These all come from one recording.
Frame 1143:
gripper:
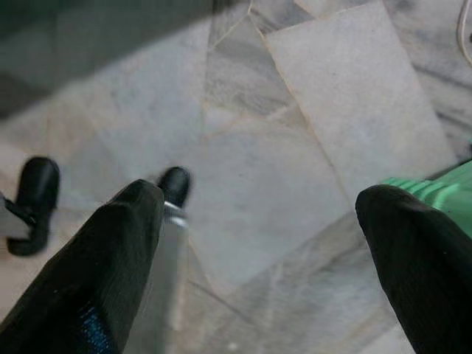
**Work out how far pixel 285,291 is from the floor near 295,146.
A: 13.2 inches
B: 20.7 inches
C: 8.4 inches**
A

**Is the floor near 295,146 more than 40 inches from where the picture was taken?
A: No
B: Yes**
A

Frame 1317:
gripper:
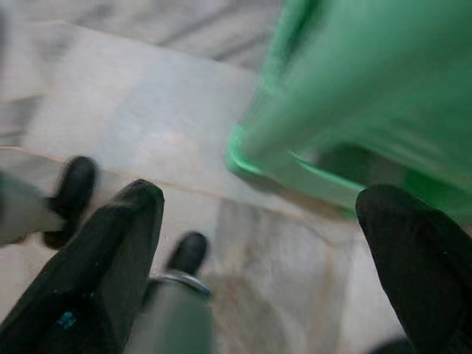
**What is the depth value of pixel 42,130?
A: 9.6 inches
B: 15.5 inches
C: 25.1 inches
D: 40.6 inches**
C

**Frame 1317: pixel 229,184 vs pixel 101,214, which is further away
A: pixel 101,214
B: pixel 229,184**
B

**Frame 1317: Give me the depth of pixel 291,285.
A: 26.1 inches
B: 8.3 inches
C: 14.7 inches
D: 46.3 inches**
A

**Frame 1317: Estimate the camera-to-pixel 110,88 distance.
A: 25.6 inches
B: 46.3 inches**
A

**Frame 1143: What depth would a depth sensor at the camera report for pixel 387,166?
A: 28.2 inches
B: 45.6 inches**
A

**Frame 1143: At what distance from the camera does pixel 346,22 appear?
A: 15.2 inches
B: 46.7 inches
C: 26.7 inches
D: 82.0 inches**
C

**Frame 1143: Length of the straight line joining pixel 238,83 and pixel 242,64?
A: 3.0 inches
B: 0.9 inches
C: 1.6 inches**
C

